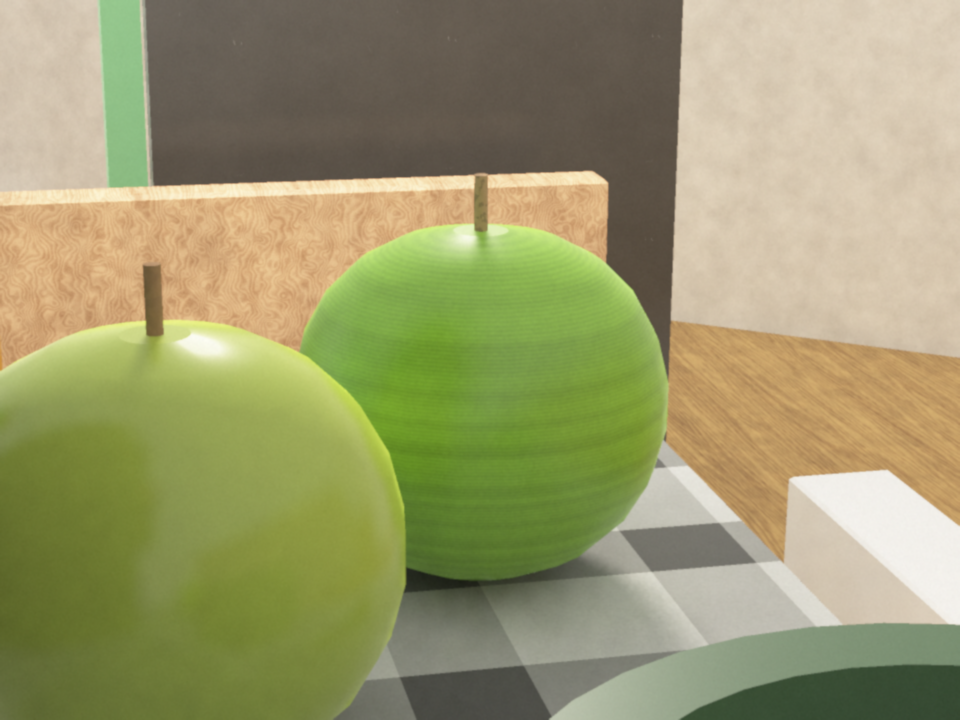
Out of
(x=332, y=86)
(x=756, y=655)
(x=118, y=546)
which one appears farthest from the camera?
(x=332, y=86)

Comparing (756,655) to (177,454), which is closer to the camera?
(756,655)

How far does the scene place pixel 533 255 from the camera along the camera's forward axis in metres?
0.312

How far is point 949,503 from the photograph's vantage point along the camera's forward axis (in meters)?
2.904

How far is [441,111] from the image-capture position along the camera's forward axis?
1.704m

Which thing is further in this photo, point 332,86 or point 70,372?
point 332,86

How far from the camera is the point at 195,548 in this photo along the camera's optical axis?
0.227m

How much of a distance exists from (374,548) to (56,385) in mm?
48

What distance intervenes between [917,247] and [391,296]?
3510mm

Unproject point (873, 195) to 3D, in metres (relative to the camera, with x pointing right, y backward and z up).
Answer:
(0.816, -3.700, 0.341)

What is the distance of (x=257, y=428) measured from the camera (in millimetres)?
237

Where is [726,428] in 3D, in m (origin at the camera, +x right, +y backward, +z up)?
(0.450, -3.259, -0.125)

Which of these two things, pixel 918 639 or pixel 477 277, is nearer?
pixel 918 639

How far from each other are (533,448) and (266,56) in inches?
55.16

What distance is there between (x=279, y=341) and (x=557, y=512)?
128.4cm

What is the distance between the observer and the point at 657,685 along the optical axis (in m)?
0.187

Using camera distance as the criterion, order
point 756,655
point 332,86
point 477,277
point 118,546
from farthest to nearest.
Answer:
point 332,86 > point 477,277 > point 118,546 > point 756,655

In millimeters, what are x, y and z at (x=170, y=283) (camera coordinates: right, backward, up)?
(-267, -1539, 66)

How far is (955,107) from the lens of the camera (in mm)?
3581

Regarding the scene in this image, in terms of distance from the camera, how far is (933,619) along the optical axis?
65.90 inches

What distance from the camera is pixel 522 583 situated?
13.00 inches

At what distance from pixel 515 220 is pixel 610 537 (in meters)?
1.249

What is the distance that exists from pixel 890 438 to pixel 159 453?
3084mm
